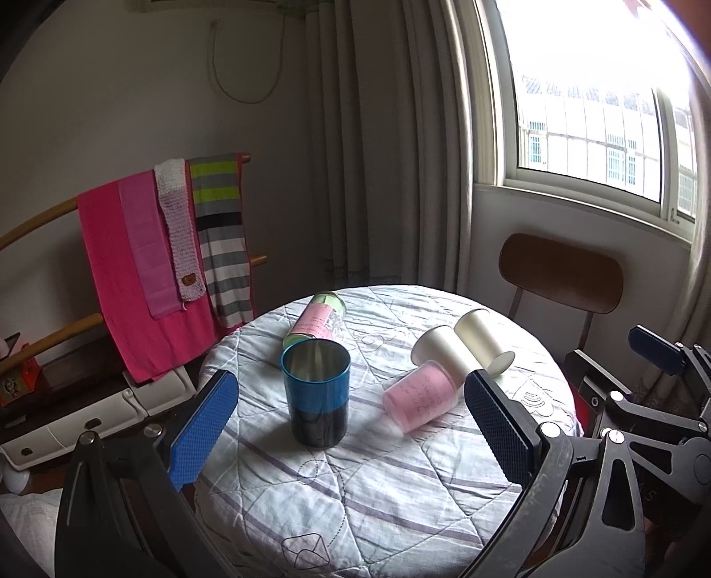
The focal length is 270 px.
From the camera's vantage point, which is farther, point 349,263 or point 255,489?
point 349,263

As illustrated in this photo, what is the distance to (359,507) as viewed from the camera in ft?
0.64

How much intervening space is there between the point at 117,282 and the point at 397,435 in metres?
1.04

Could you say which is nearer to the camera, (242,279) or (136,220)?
(136,220)

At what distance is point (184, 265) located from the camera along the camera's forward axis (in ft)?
2.99

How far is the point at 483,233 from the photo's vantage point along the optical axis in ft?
2.93

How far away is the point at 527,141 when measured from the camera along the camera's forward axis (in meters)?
0.78

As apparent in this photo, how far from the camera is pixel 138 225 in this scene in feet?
2.51

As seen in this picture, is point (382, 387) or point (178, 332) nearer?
point (382, 387)

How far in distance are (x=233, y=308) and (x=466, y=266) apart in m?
0.94

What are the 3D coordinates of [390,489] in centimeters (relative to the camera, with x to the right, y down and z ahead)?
(3.9, 18.7, 21.0)

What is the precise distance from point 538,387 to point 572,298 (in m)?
0.54

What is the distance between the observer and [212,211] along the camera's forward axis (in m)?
0.95

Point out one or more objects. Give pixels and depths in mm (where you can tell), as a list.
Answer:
- wooden chair [560,278]: 650 mm
- white case [89,418]
- pink cup [420,396]: 262 mm
- round table [378,498]: 202 mm

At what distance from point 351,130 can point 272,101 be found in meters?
0.55

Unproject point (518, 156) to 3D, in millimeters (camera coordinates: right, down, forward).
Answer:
(660, -531, 822)

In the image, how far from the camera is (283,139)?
4.265ft

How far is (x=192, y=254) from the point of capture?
3.038 ft
